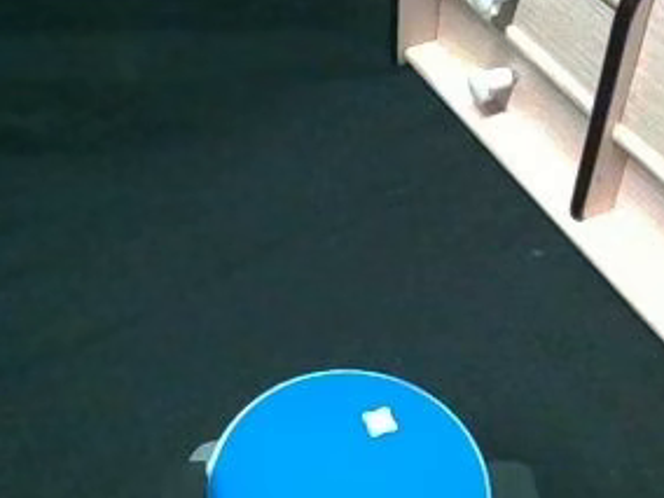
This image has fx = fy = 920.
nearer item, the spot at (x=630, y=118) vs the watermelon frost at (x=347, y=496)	The watermelon frost at (x=347, y=496)
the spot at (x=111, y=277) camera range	28.7cm
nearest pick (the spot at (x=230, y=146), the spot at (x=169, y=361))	The spot at (x=169, y=361)
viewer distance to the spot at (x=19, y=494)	23.7cm
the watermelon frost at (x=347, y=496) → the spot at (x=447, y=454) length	1.8cm
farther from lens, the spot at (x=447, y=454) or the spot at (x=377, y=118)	The spot at (x=377, y=118)
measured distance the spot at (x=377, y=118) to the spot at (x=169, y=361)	12.8cm
